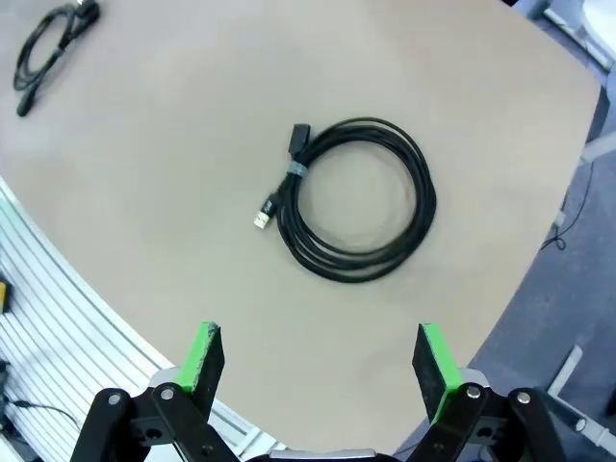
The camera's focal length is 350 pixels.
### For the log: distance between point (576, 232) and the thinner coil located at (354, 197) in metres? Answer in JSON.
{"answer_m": 1.288}

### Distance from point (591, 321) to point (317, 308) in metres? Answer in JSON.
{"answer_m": 1.426}

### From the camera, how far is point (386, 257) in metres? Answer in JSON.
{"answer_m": 0.319}

